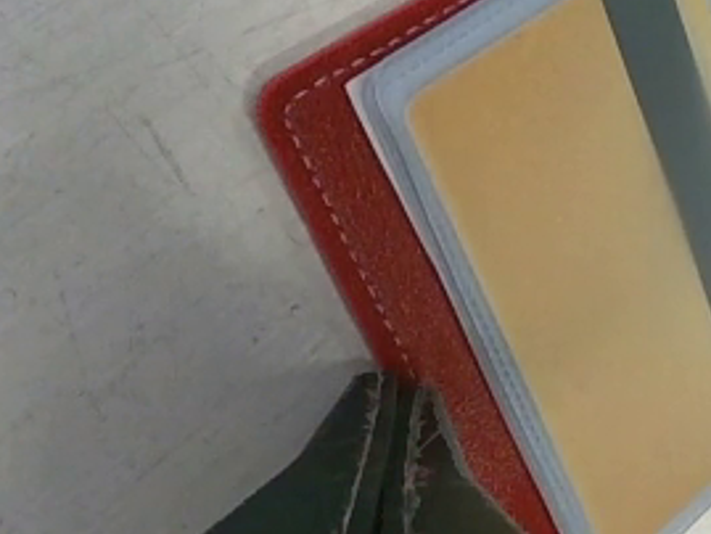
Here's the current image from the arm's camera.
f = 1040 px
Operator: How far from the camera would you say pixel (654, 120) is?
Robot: 16 centimeters
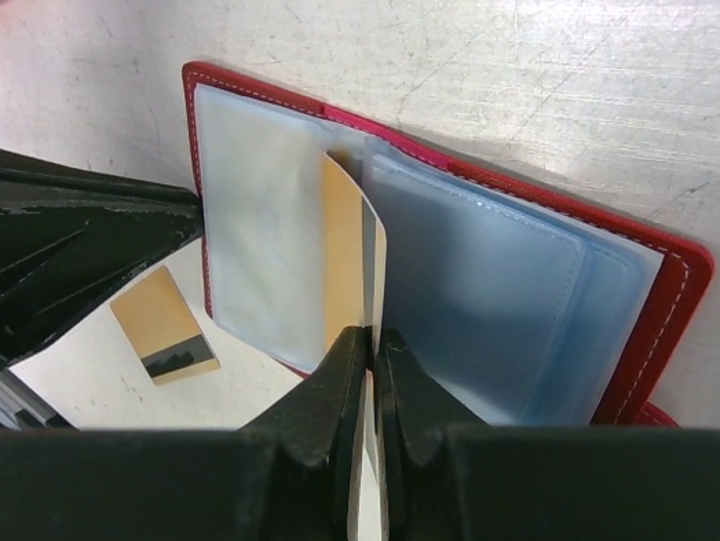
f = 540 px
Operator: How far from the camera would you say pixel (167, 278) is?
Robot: 25 centimeters
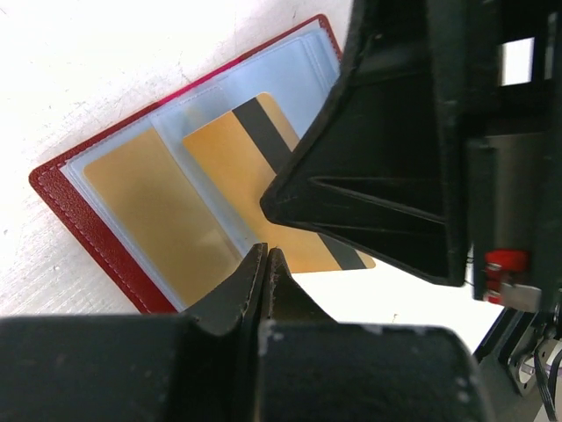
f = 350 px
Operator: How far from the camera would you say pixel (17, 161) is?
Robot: 13 centimeters
